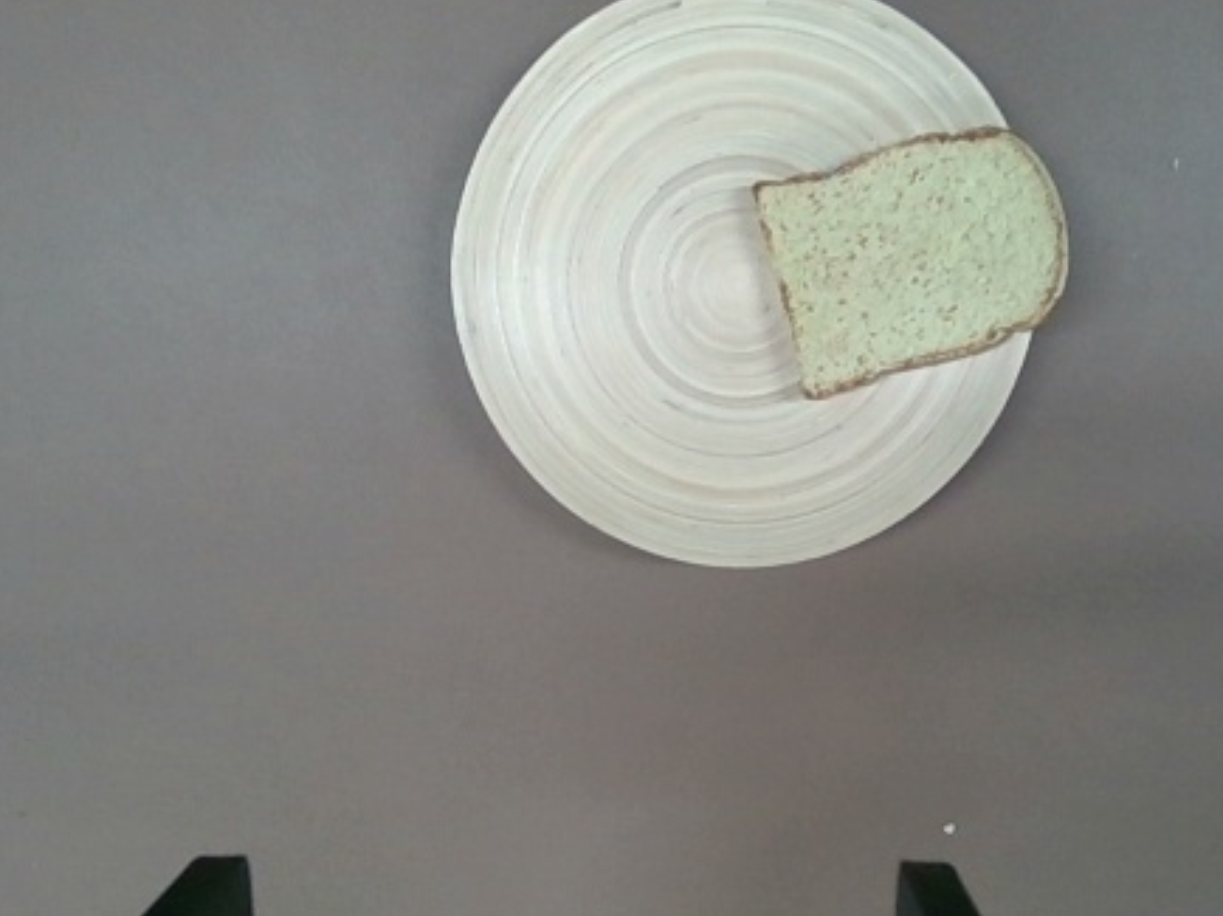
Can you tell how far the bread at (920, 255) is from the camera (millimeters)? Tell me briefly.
553 mm.

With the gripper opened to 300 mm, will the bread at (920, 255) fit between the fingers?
yes

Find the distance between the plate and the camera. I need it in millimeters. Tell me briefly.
604 mm or so.

